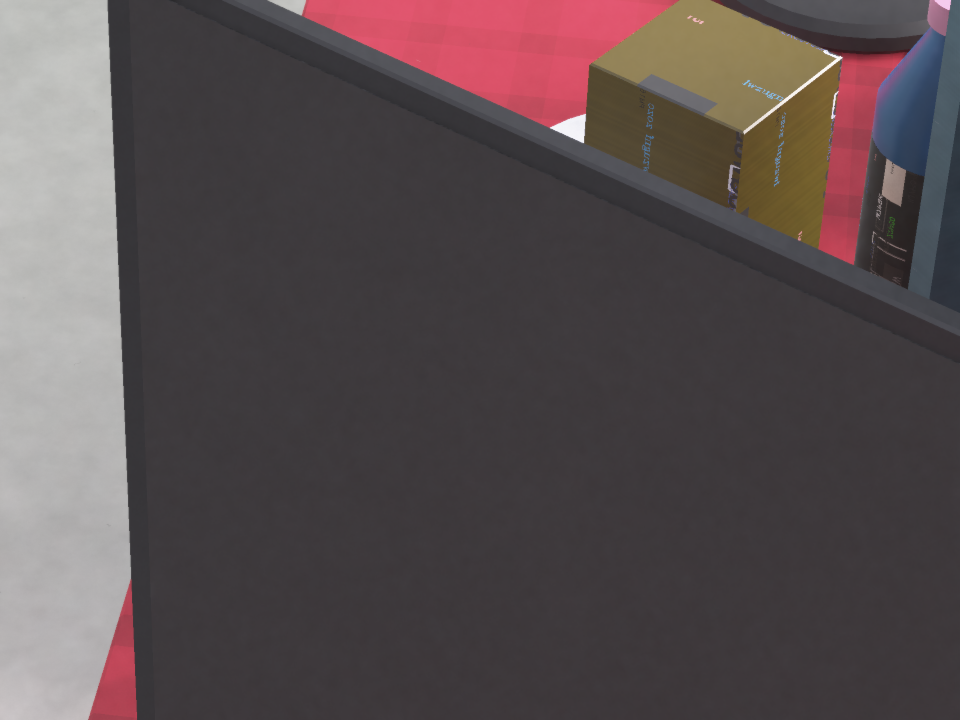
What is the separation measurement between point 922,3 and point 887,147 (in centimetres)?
29.0

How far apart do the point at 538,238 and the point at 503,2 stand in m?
0.823

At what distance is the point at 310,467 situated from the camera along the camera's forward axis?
1.004 metres

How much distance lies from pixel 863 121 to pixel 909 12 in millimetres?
81

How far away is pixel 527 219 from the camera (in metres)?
0.889

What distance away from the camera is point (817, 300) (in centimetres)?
83.8

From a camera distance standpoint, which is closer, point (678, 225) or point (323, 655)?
point (678, 225)

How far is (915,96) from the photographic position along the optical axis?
1393 millimetres

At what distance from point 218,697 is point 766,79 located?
0.360 metres

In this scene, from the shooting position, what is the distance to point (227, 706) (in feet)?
3.603

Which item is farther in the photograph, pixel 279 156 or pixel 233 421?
pixel 233 421

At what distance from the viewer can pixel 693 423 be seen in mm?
889

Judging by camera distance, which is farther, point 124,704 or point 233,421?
point 124,704

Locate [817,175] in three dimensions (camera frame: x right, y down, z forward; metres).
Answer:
(0.138, -0.076, 1.339)

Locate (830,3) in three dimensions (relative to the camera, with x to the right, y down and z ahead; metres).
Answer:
(0.180, -0.183, 1.676)

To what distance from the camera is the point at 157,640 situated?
110.4 cm

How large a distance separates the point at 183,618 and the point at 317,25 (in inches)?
10.12

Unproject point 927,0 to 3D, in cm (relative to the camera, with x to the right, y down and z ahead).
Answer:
(23.0, -18.5, 168.2)

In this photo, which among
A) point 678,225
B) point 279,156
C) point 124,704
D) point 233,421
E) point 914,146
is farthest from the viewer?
point 914,146

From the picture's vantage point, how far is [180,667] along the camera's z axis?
1.104 m

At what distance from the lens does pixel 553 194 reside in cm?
87.8

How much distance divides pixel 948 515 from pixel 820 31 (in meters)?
0.844

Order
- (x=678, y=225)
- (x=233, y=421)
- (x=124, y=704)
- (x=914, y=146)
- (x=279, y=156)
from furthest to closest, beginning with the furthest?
1. (x=914, y=146)
2. (x=124, y=704)
3. (x=233, y=421)
4. (x=279, y=156)
5. (x=678, y=225)
